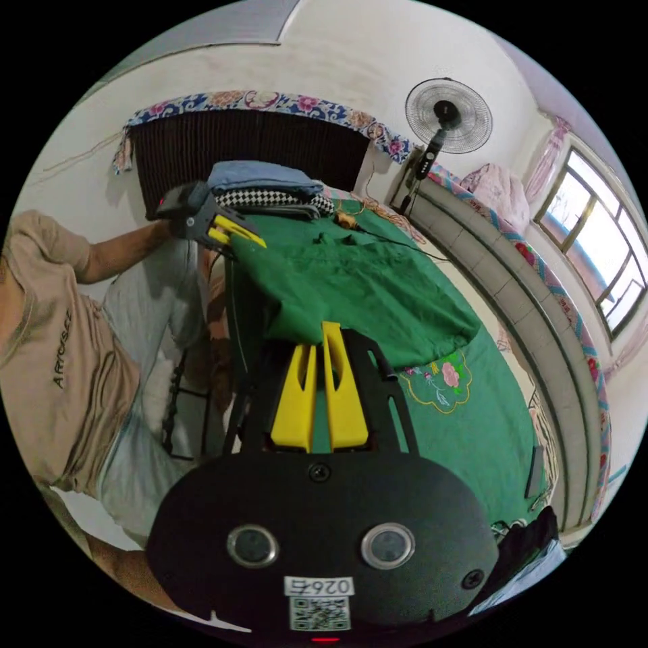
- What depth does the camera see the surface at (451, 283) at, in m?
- 0.793 metres.
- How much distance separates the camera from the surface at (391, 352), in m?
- 0.446 metres.
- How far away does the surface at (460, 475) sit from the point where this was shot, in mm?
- 305 millimetres.
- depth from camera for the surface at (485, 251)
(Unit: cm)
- 116.2 centimetres.
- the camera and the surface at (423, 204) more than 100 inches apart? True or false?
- False.
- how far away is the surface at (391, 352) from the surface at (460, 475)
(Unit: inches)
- 14.8 inches.
